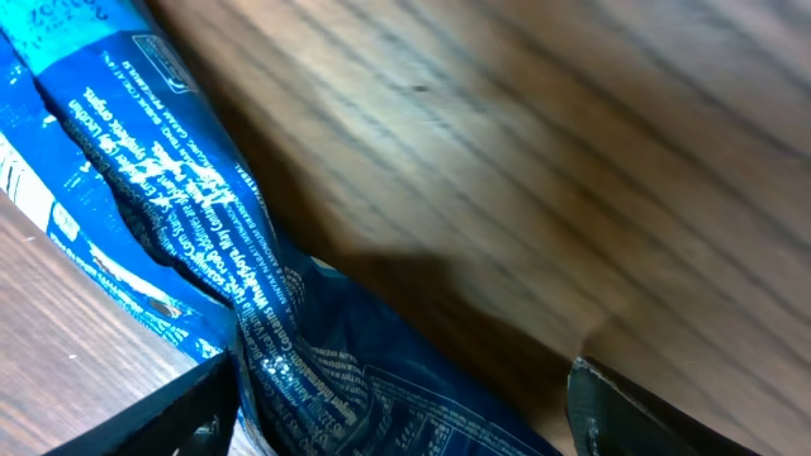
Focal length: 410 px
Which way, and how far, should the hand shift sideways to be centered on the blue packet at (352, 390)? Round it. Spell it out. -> Left one centimetre.
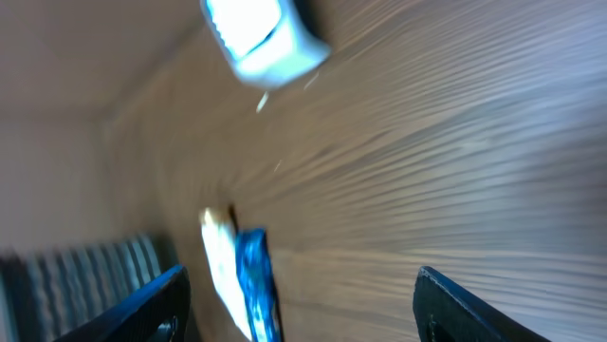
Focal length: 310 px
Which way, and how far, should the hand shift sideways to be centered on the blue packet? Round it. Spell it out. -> Left seven centimetres.
